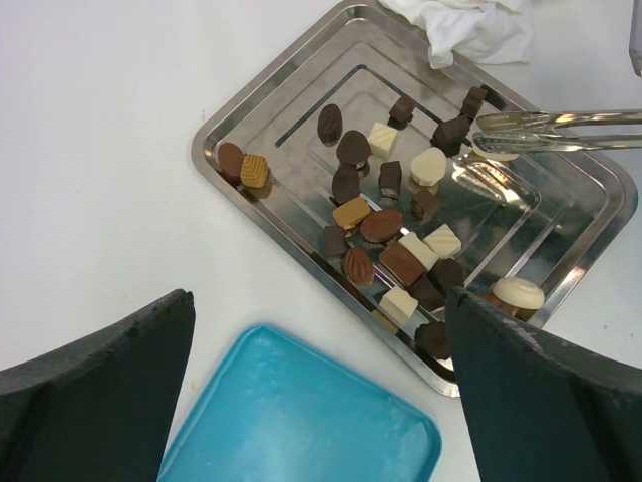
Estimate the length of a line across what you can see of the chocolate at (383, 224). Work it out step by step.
True size ≈ 3.8 cm
Edges: (363, 235), (402, 216)
Size in pixels = √((402 − 363)² + (235 − 216)²) = 43 px
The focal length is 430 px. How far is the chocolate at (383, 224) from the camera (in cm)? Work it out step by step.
Distance = focal length × true size / size in pixels = 430 × 3.8 / 43 = 38.0 cm
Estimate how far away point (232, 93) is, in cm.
44.5
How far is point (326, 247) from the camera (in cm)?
37.1
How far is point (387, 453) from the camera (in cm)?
33.8
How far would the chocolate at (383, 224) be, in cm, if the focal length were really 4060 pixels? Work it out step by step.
Distance = focal length × true size / size in pixels = 4060 × 3.8 / 43 = 358.8 cm
